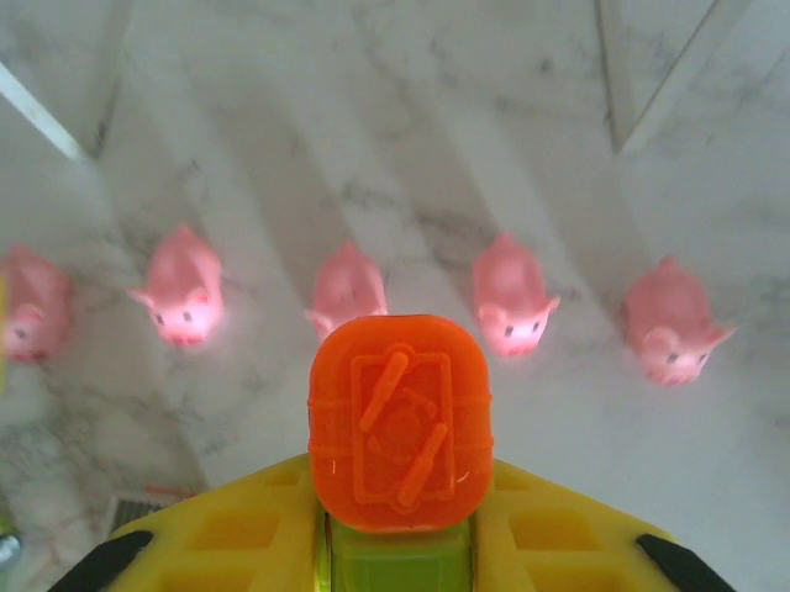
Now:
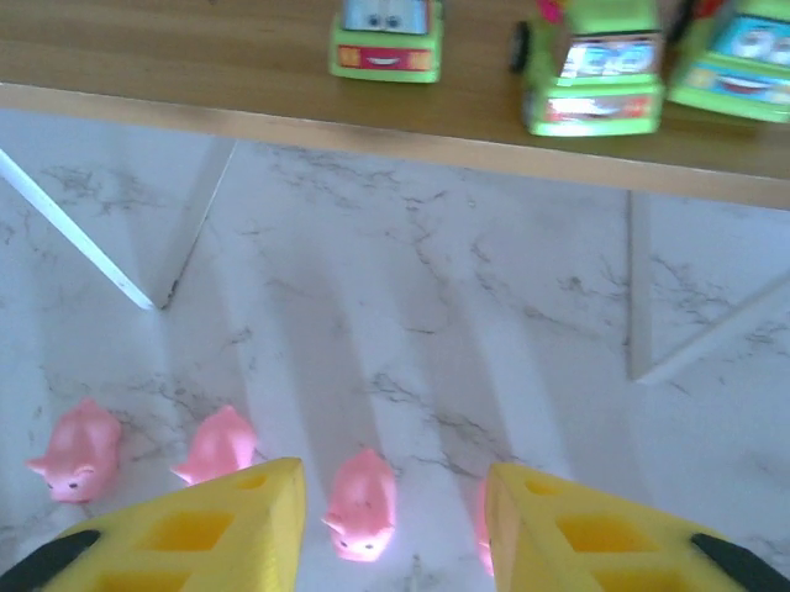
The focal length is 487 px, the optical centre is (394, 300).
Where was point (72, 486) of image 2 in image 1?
[19, 335]
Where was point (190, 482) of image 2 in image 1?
[152, 306]
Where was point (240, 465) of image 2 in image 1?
[207, 284]
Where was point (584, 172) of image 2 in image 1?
out of view
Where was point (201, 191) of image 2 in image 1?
[114, 30]
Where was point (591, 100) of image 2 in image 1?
out of view
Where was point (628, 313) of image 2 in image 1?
[606, 88]
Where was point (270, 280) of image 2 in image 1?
[211, 110]
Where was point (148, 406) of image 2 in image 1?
[95, 256]
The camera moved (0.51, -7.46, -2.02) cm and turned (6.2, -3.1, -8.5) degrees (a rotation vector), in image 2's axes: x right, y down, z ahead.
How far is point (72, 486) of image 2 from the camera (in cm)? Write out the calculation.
In image 1: (19, 335)
Lens distortion: small
Corrected for the turn = (19, 335) rotated by (-6.2, 3.1, 8.5) degrees = (52, 333)
Shift in y = 333 - 486 = -153 px
Pixels from centre = 333 - 300 = 33 px
Depth = (focal length · move down - pixels from centre · move ahead) / shift = (487 · (-7.46) - 33 · (-2.02)) / (-153) = (-3633.02 - (-66.66)) / (-153) = -3566.36 / (-153) = 23.3 cm
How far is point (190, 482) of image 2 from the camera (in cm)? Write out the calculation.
In image 1: (152, 306)
Lens distortion: small
Corrected for the turn = (152, 306) rotated by (-6.2, 3.1, 8.5) degrees = (181, 325)
Shift in y = 325 - 482 = -157 px
Pixels from centre = 325 - 300 = 25 px
Depth = (focal length · move down - pixels from centre · move ahead) / shift = (487 · (-7.46) - 25 · (-2.02)) / (-157) = (-3633.02 - (-50.5)) / (-157) = -3582.52 / (-157) = 22.8 cm
